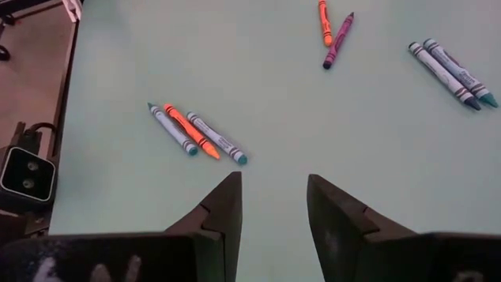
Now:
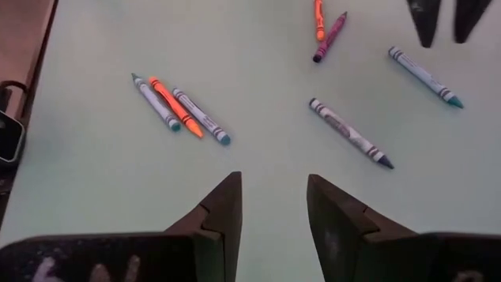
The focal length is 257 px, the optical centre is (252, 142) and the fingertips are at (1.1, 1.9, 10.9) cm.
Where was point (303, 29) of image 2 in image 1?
[310, 36]
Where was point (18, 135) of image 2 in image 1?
[51, 174]
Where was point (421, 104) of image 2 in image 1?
[442, 105]
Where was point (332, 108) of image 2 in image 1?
[345, 116]
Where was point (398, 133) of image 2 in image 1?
[417, 136]
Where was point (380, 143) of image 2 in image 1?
[397, 148]
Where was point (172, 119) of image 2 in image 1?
[189, 144]
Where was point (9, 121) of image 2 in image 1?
[41, 162]
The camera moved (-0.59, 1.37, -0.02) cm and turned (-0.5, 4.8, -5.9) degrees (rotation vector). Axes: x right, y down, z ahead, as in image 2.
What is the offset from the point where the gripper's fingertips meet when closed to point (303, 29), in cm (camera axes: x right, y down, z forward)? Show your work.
Same point in image 1: (310, 36)
Lens distortion: small
Without the rotation = (310, 36) rotated by (0.5, -4.8, 5.9) degrees = (298, 41)
Parallax in y = 41 - 29 = 12 px
Pixels from centre = 41 - 142 = -101 px
Depth = (focal length * move down - pixels from centre * move ahead) / parallax = (257 * 1.37 - (-101) * (-0.02)) / 12 = (352.09 - 2.02) / 12 = 350.07 / 12 = 29.2 cm
Right of the camera = (x - centre x) * depth / focal length = (303 - 252) * 29.2 / 257 = 5.8 cm
Down from the camera = (y - centre y) * depth / focal length = (29 - 142) * 29.2 / 257 = -12.8 cm
Offset = (right, down, depth) - fingertips = (5.8, -12.8, 29.2) - (1.1, 1.9, 10.9) = (4.7, -14.7, 18.3) cm
Would the fingertips close on that exact spot? no
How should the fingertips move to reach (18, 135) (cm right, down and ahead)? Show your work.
Same point in image 1: (51, 174)
Lens distortion: small
Without the rotation = (51, 174) rotated by (0.5, -4.8, 5.9) degrees = (12, 151)
Parallax in y = 151 - 135 = 16 px
Pixels from centre = 151 - 142 = 9 px
Depth = (focal length * move down - pixels from centre * move ahead) / parallax = (257 * 1.37 - 9 * (-0.02)) / 16 = (352.09 - (-0.18)) / 16 = 352.27 / 16 = 22.0 cm
Right of the camera: about -20.3 cm
Down from the camera: about -0.6 cm
Offset = (right, down, depth) - fingertips = (-20.3, -0.6, 22.0) - (1.1, 1.9, 10.9) = (-21.4, -2.5, 11.1) cm
Would the fingertips close on that exact spot? no
